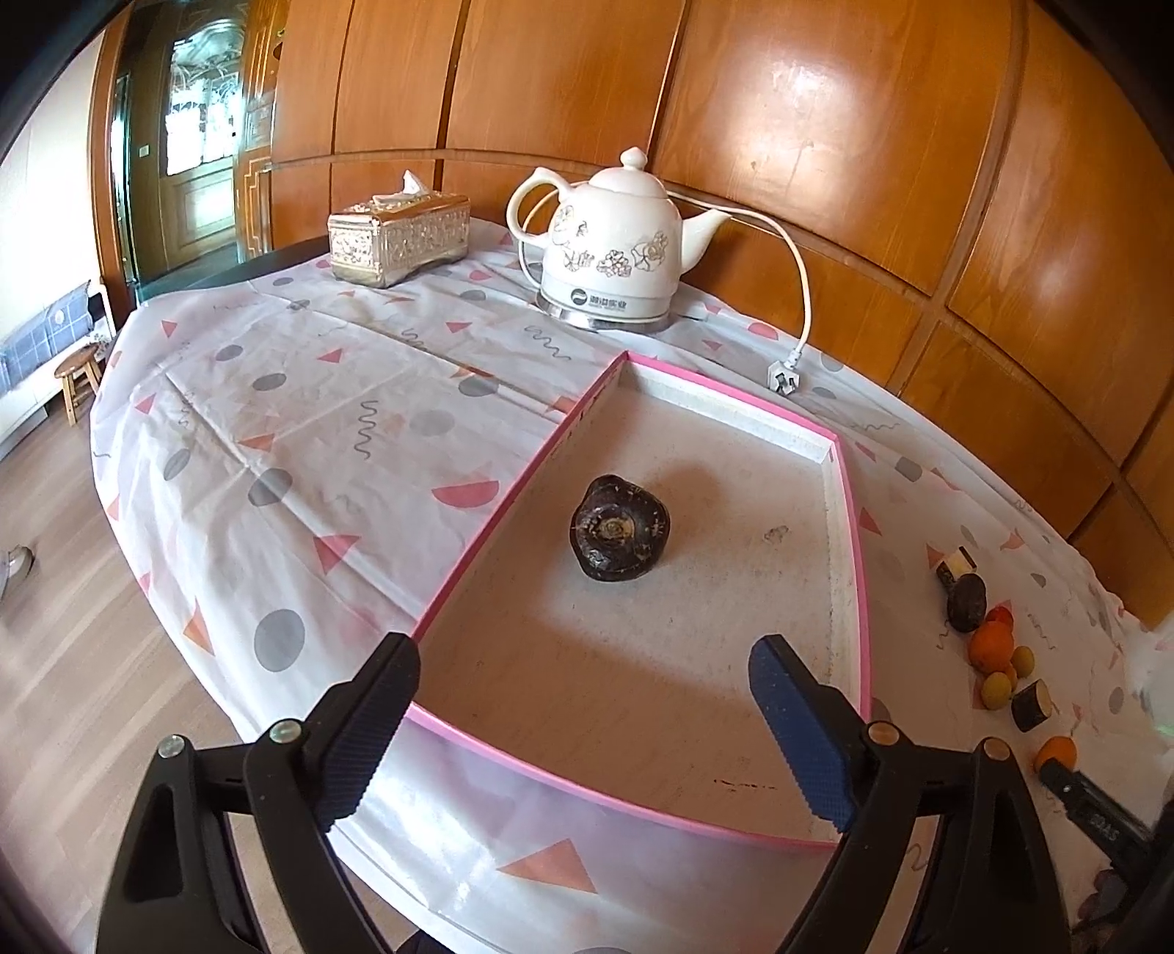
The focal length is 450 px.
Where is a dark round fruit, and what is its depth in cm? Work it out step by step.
Location: (617, 525)
Edges: (593, 578), (642, 488)
Span in the image = √((642 - 593)² + (578 - 488)²) = 102 px
Real span ≈ 4.8 cm
Distance from the camera = focal length · real span / span in the image = 450 · 4.8 / 102 = 21.2 cm
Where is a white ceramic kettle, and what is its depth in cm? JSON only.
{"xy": [617, 243], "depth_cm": 36.8}
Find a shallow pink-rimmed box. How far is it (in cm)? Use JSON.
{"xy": [613, 693], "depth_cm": 17.7}
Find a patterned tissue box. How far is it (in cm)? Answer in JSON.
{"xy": [389, 236], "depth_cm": 41.8}
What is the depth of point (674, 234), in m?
0.379
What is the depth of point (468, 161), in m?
0.540
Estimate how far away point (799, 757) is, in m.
0.076
